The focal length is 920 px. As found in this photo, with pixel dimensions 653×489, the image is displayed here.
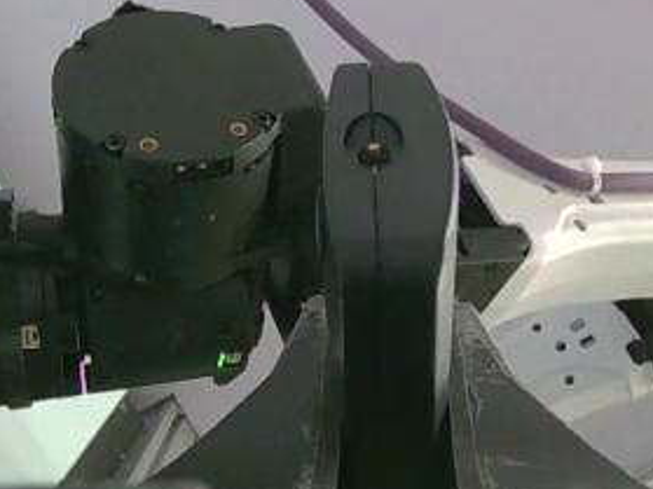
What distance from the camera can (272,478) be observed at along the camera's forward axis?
7.7 centimetres

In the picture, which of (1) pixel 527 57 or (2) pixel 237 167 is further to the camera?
(1) pixel 527 57

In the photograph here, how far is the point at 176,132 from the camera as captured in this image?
225mm

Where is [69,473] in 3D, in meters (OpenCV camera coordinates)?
(-0.166, 0.148, 0.626)

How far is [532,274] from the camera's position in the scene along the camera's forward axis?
349 millimetres

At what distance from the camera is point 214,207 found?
0.241 m

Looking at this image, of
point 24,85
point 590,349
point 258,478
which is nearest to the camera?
point 258,478

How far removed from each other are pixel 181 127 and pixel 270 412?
0.142m

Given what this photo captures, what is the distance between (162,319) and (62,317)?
2.8 centimetres

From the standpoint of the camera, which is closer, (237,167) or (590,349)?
(237,167)

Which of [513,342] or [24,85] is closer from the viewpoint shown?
[513,342]

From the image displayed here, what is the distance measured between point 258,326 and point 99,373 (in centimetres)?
5.0

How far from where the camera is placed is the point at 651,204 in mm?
383

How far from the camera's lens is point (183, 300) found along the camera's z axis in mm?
276

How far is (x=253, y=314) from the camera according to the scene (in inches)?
11.39

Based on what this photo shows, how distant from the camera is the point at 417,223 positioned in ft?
0.265

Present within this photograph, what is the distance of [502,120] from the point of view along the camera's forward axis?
2.695 feet

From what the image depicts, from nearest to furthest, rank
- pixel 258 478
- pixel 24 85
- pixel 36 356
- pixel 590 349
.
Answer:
1. pixel 258 478
2. pixel 36 356
3. pixel 590 349
4. pixel 24 85

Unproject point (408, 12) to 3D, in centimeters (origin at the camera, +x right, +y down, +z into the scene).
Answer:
(7.4, -20.7, 80.2)

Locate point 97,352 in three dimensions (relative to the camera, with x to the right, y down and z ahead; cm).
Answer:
(-6.6, 3.1, 27.5)

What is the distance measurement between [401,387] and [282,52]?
6.82 inches

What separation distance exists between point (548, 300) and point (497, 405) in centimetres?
29.2
